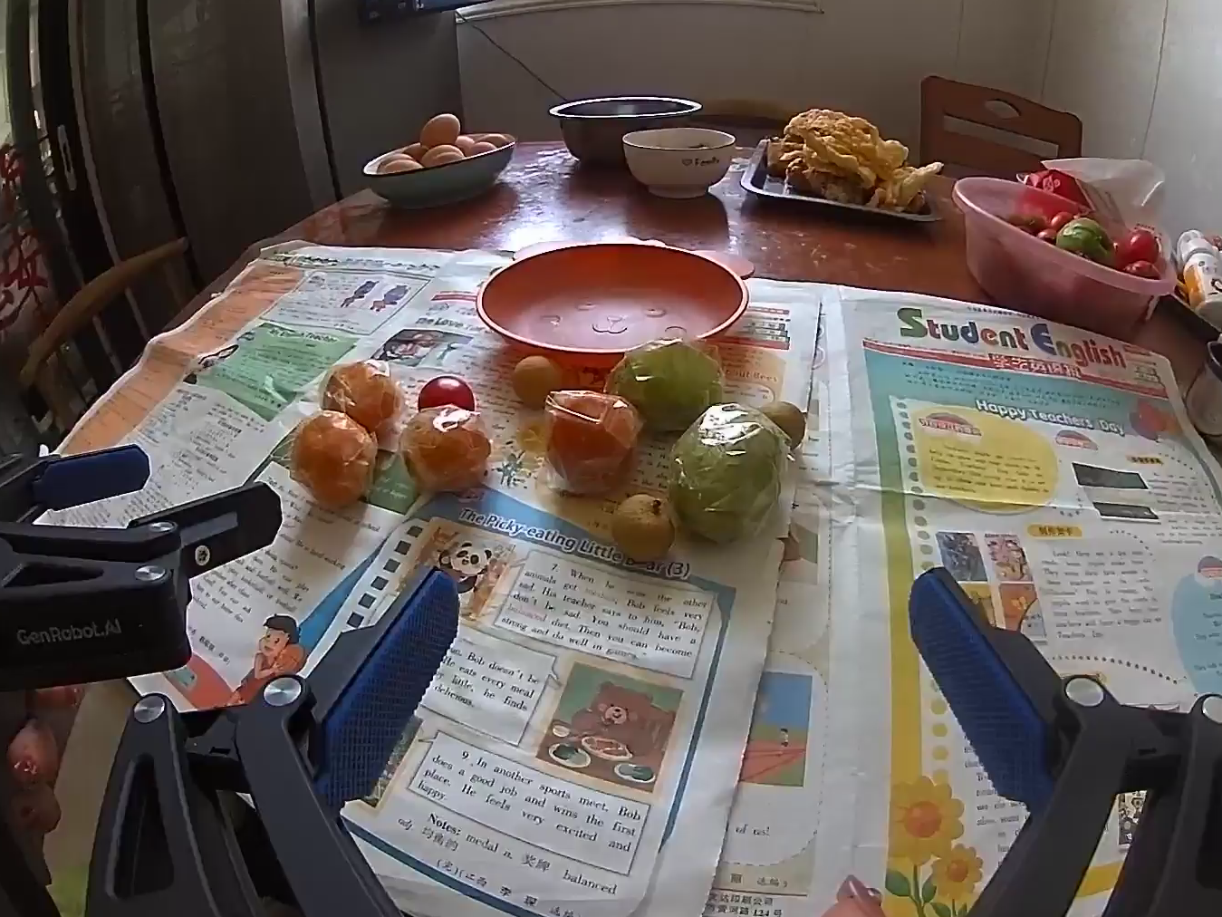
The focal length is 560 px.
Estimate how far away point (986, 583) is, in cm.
19.5
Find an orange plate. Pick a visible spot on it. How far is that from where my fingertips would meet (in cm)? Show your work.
Where the fingertips would meet: at (688, 573), depth ~ 12.9 cm
Orange plate: at (582, 303), depth ~ 34.8 cm
Ahead = object depth - fingertip depth = 34.8 - 12.9 = 21.9 cm
Right of the fingertips ~ -6.6 cm
Down from the fingertips ~ -11.2 cm
Straight-line distance = sqrt(ahead**2 + right**2 + down**2) = sqrt(21.9**2 + (-6.6)**2 + (-11.2)**2) = 25.5 cm
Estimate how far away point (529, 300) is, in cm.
33.7
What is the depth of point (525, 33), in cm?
110.8
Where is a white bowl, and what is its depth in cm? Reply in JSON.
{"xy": [678, 163], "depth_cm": 48.6}
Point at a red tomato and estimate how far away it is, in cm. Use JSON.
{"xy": [441, 392], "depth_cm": 24.5}
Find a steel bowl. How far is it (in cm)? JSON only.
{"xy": [597, 122], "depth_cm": 56.1}
